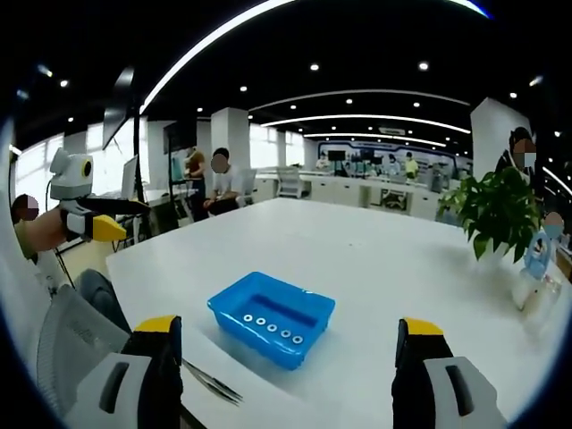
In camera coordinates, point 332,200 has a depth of 275 centimeters.
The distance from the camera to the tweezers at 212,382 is 17 centimeters.
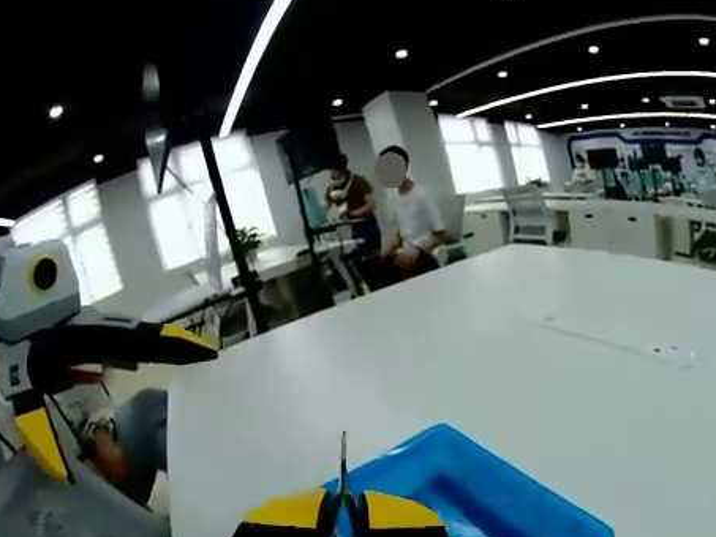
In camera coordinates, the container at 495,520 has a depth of 17 centimeters.
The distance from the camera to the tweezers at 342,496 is 10 centimeters.
